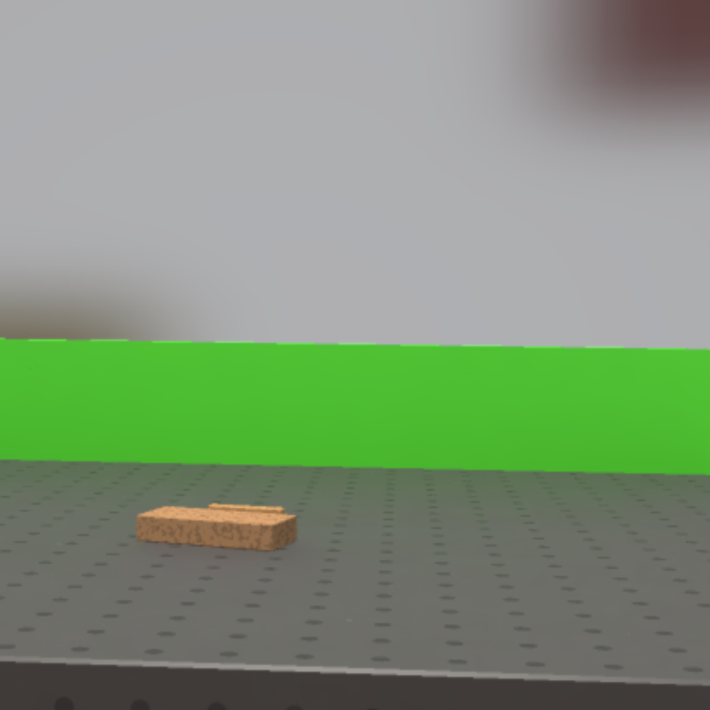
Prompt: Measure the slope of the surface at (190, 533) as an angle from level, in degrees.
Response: 90 degrees

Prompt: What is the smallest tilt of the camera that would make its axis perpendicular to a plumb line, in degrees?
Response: 2 degrees

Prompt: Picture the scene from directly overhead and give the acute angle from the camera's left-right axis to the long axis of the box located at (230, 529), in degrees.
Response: 18 degrees

